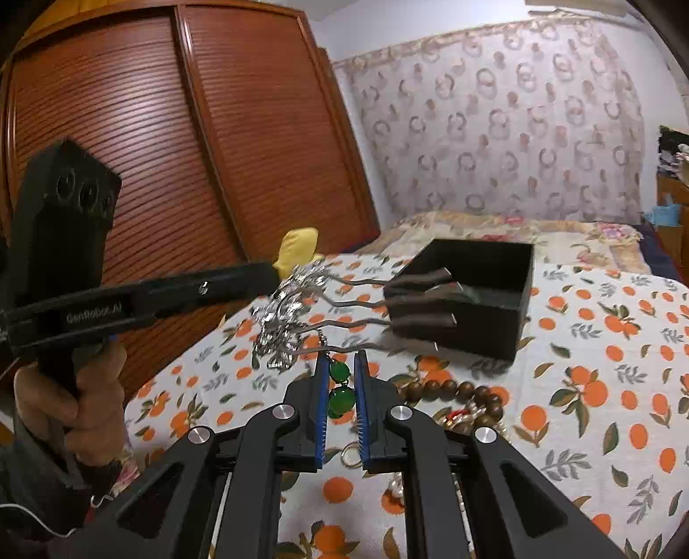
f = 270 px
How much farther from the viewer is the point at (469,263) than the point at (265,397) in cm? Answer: 6.3 centimeters
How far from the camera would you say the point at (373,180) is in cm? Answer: 231.0 centimeters
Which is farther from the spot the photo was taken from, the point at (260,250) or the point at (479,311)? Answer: the point at (260,250)
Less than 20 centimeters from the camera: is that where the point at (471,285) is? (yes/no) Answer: no
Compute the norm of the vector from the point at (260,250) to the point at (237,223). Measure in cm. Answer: 13.4 centimeters
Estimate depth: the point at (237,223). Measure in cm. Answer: 86.5 centimeters
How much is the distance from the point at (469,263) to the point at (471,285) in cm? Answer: 2.8 centimeters
